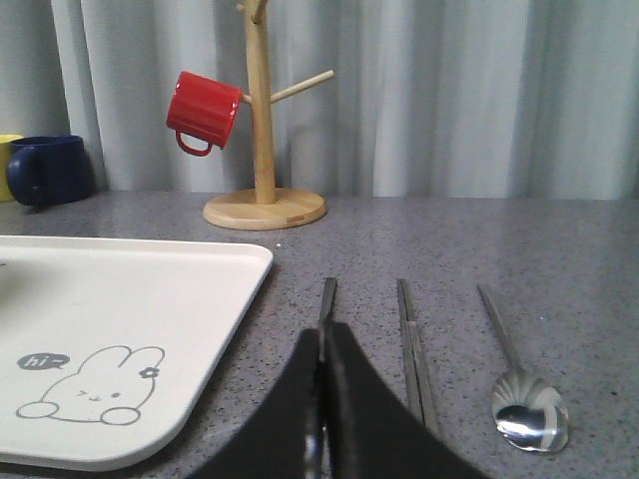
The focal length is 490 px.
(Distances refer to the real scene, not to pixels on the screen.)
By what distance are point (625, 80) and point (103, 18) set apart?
652 millimetres

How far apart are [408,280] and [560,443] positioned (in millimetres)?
190

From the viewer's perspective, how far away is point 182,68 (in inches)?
25.84

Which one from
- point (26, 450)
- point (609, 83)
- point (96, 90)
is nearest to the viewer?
point (26, 450)

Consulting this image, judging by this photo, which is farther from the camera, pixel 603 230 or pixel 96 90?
pixel 96 90

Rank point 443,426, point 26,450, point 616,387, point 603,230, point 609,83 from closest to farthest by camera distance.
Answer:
point 26,450
point 443,426
point 616,387
point 603,230
point 609,83

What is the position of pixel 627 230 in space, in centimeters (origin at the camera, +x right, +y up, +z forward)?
(33.2, -0.2, 52.9)

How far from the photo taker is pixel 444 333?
335mm

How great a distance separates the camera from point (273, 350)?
1.042ft

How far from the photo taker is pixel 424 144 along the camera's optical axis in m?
0.652

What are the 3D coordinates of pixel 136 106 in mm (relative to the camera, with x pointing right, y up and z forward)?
(-250, 169, 687)

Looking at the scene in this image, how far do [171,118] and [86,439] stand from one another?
0.364m

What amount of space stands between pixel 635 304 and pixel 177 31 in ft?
1.945

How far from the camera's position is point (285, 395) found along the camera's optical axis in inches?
3.26

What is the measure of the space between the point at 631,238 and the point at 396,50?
33.2cm

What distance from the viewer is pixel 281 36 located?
2.063 ft

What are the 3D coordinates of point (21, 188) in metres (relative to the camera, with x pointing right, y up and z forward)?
(-0.355, 0.048, 0.597)

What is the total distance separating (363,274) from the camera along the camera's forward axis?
426 millimetres

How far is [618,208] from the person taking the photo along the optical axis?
23.80 inches

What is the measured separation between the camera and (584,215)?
580 mm

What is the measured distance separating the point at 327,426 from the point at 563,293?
354 mm

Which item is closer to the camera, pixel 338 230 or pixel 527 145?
pixel 338 230

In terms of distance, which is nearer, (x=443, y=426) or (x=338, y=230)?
(x=443, y=426)
